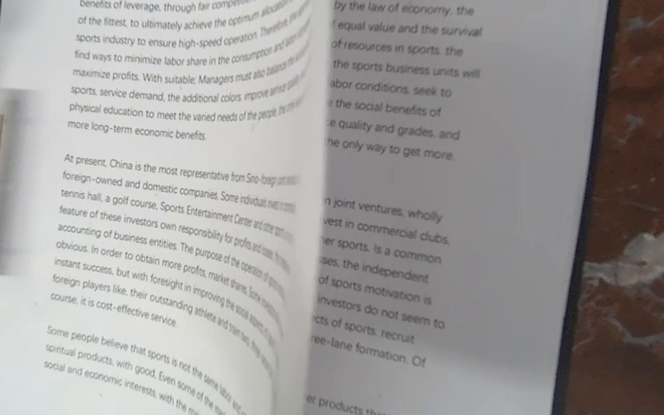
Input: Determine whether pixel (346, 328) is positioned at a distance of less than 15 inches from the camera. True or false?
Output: true
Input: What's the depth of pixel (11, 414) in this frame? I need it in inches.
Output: ~7.1 inches
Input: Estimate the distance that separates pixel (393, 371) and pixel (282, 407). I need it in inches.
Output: ~1.6 inches
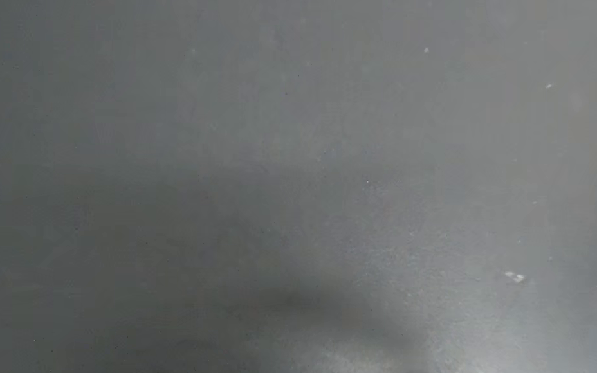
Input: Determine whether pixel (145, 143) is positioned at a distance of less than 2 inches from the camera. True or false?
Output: false
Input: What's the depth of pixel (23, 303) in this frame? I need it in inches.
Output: ~3.8 inches
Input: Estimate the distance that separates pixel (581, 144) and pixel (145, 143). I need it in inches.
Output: ~4.9 inches
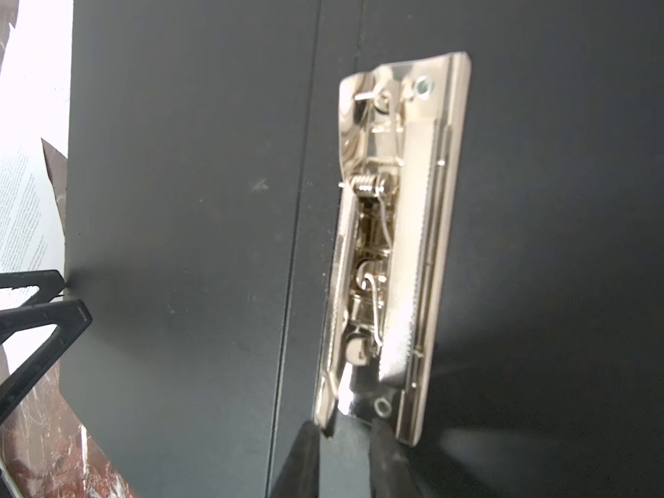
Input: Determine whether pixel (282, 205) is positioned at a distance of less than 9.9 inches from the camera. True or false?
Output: true
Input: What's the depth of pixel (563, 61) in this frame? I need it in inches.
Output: ~2.8 inches
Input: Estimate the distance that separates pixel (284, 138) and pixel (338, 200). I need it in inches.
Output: ~1.3 inches
